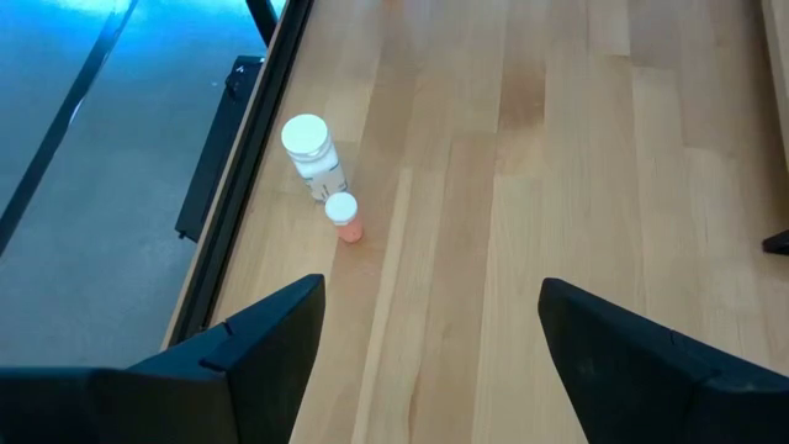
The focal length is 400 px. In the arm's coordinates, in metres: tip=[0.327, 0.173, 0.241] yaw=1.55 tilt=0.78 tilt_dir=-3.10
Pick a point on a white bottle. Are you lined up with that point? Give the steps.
White bottle: pixel (308, 142)
Spot straight below the gripper: (429, 370)
Error right in the picture ≈ -0.094 m
Error up in the picture ≈ 0.170 m
Picture right, in the arm's axes = (cos(yaw), sin(yaw)) = (cos(1.55), sin(1.55)) = (0.021, 1.000)
Picture up, in the arm's axes = (-sin(yaw), cos(yaw)) = (-1.000, 0.021)
Move = error right * picture right + error up * picture up = -0.094 * (0.021, 1.000) + 0.170 * (-1.000, 0.021) = (-0.172, -0.090) m
New position = tip + move = (0.327, 0.173) + (-0.172, -0.090) = (0.155, 0.083) m
Distance to move = sqrt((-0.172)^2 + (-0.090)^2) = 0.194 m
Lined up (within 0.02 m)? 0.194 >= 0.02, so no
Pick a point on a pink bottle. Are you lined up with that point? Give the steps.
Pink bottle: pixel (340, 204)
Spot straight below the gripper: (429, 370)
Error right in the picture ≈ -0.070 m
Error up in the picture ≈ 0.125 m
Picture right, in the arm's axes = (cos(yaw), sin(yaw)) = (cos(1.55), sin(1.55)) = (0.021, 1.000)
Picture up, in the arm's axes = (-sin(yaw), cos(yaw)) = (-1.000, 0.021)
Move = error right * picture right + error up * picture up = -0.070 * (0.021, 1.000) + 0.125 * (-1.000, 0.021) = (-0.126, -0.067) m
New position = tip + move = (0.327, 0.173) + (-0.126, -0.067) = (0.201, 0.106) m
Distance to move = sqrt((-0.126)^2 + (-0.067)^2) = 0.143 m
Lined up (within 0.02 m)? 0.143 >= 0.02, so no
